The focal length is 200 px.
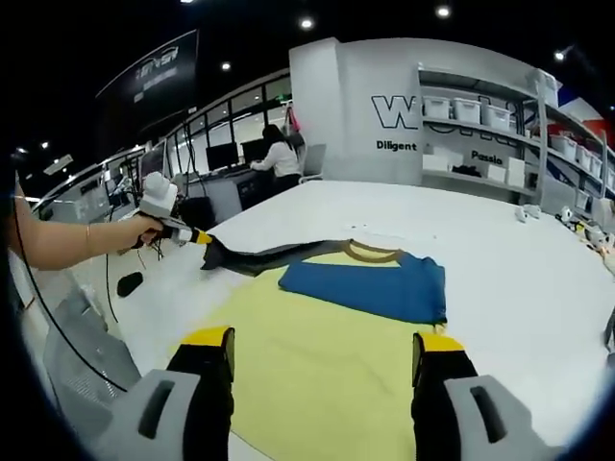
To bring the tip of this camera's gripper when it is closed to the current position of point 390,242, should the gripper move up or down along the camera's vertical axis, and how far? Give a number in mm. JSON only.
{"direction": "up", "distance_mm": 50}

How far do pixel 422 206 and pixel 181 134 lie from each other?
6312 millimetres

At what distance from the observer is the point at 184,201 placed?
2346mm

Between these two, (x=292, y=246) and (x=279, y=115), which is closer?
(x=292, y=246)

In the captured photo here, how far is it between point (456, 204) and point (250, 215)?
85.1 cm

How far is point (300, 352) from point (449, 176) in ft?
6.786

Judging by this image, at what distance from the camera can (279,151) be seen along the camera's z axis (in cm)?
199.4

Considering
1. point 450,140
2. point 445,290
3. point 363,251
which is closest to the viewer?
point 445,290

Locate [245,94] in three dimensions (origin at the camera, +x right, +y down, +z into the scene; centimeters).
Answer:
(-150.7, -298.2, 314.5)

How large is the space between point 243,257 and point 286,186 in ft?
5.924

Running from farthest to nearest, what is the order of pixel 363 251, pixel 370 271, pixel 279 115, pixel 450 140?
pixel 279 115, pixel 450 140, pixel 363 251, pixel 370 271

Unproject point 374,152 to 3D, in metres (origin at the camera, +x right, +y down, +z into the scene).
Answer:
(0.730, -1.173, 2.445)

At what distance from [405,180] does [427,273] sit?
2.449 metres

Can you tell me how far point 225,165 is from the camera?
8.601ft

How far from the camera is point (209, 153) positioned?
2327 millimetres

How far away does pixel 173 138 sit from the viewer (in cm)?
437.0

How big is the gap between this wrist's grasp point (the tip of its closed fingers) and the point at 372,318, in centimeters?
17.8

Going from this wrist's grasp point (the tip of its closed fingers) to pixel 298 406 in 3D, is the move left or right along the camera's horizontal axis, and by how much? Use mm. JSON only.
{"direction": "left", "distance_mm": 35}

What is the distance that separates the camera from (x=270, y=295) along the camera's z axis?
0.345 metres

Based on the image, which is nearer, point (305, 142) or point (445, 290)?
point (445, 290)

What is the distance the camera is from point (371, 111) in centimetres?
219.8

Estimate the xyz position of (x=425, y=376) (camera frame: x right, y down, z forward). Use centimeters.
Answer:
(4.6, 5.9, 6.4)

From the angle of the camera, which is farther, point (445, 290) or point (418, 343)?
point (445, 290)

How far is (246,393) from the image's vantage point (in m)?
0.182

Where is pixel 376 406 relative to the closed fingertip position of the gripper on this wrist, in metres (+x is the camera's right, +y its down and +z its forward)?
(0.051, 0.127, 0.032)

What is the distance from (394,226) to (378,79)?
2.535 m

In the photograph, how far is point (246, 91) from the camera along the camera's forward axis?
3.105 meters
